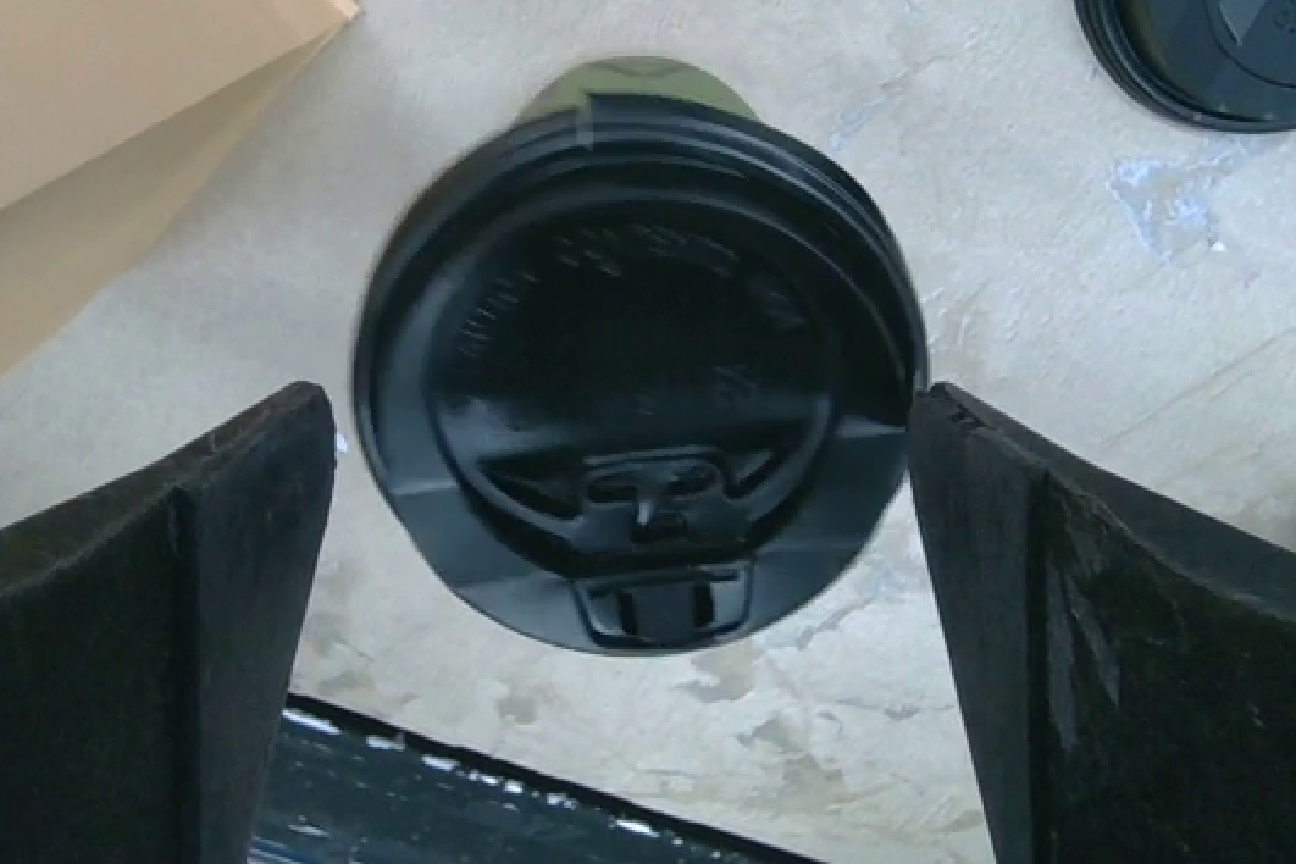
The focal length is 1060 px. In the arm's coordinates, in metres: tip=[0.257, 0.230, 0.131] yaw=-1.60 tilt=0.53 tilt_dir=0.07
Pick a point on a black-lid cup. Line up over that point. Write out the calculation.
Black-lid cup: at (640, 333)
Where the gripper would land: (620, 403)
Error right in the picture: about 0.004 m
Error up in the picture: about 0.014 m
Picture right, in the arm's axes = (cos(yaw), sin(yaw)) = (cos(-1.60), sin(-1.60)) = (-0.029, -1.000)
Picture up, in the arm's axes = (-sin(yaw), cos(yaw)) = (1.000, -0.029)
Move = error right * picture right + error up * picture up = 0.004 * (-0.029, -1.000) + 0.014 * (1.000, -0.029) = (0.014, -0.004) m
Target = tip + move = (0.257, 0.230) + (0.014, -0.004) = (0.271, 0.226) m
Length of the move = sqrt(0.014^2 + (-0.004)^2) = 0.015 m
Lined up before moving (within 0.02 m)? 0.015 < 0.02, so yes
